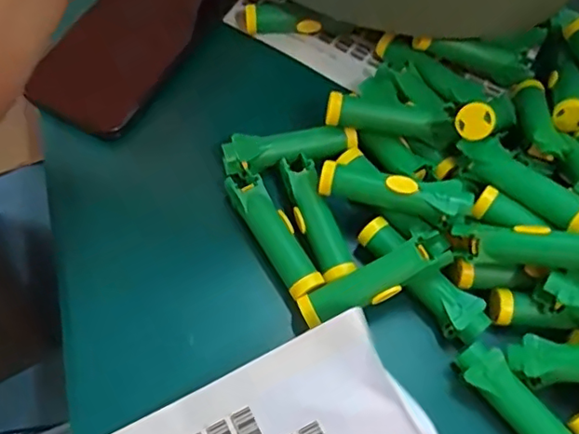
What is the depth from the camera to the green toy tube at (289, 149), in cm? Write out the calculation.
Edge pixels: (222, 156), (356, 144)
Real size across the view ≈ 8.1 cm
Size in pixels = √((356 − 222)² + (156 − 144)²) = 135 px
Focal length ≈ 570 px
Depth = focal length × real size / size in pixels = 570 × 8.1 / 135 = 34.2 cm
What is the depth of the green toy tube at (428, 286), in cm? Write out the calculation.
Edge pixels: (359, 232), (483, 334)
Real size across the view ≈ 8.6 cm
Size in pixels = √((483 − 359)² + (334 − 232)²) = 161 px
Depth = focal length × real size / size in pixels = 570 × 8.6 / 161 = 30.4 cm
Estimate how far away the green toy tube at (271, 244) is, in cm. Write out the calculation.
Edge pixels: (230, 177), (306, 293)
Real size across the view ≈ 7.7 cm
Size in pixels = √((306 − 230)² + (293 − 177)²) = 139 px
Depth = focal length × real size / size in pixels = 570 × 7.7 / 139 = 31.6 cm
